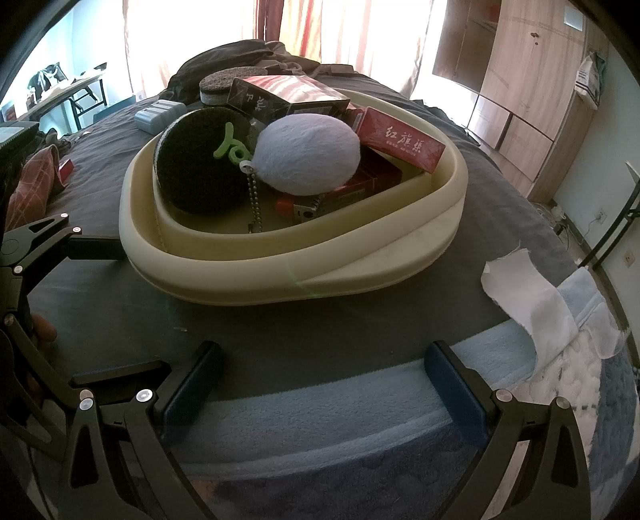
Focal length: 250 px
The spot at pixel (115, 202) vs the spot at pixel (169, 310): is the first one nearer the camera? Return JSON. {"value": false}
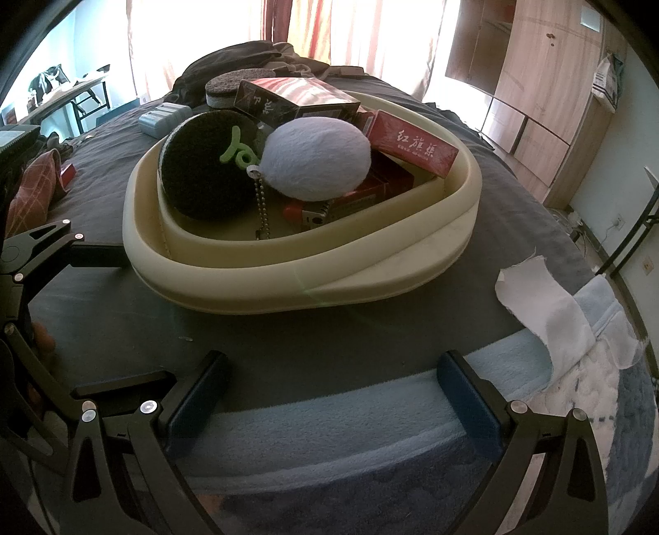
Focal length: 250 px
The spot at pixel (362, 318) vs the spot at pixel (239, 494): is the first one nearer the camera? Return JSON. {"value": false}
